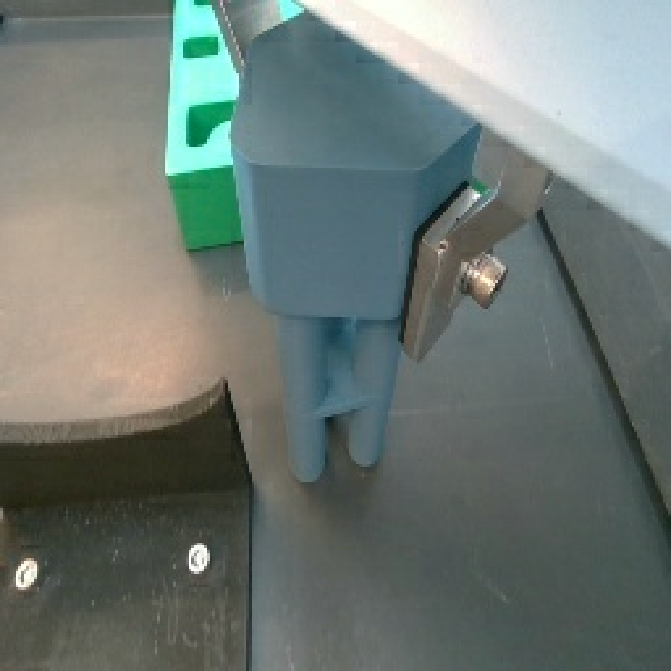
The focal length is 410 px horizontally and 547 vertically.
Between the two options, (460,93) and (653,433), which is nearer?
(460,93)

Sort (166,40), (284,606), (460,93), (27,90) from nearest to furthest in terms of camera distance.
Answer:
(460,93) < (284,606) < (27,90) < (166,40)

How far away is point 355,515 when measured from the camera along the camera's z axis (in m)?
0.205

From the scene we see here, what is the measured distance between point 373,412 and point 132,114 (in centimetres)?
31.5

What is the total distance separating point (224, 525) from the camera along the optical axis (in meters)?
0.195

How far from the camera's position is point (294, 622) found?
0.600ft

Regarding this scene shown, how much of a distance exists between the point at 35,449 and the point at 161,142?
9.51 inches

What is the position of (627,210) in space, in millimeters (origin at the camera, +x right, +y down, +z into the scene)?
(45, -14, 61)

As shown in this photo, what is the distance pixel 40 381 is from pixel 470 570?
0.248 m

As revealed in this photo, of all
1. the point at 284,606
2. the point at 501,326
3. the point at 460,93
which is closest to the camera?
the point at 460,93

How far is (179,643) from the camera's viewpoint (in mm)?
173

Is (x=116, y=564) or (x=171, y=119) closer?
(x=116, y=564)

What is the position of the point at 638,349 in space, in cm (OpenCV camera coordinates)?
(17.6, 0.6, 23.0)

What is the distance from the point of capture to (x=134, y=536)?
192 millimetres

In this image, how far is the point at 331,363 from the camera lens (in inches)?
7.55

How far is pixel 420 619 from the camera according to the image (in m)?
0.184

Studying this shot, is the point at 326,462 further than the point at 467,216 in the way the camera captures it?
Yes

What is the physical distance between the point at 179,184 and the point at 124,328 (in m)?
0.076

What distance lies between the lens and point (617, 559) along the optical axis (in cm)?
19.7

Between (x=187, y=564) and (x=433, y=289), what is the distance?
0.147m

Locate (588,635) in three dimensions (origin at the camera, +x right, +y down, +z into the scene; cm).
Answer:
(11.7, 10.1, 18.2)

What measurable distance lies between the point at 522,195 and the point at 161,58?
16.47 inches

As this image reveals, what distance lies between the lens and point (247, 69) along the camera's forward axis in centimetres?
12.0
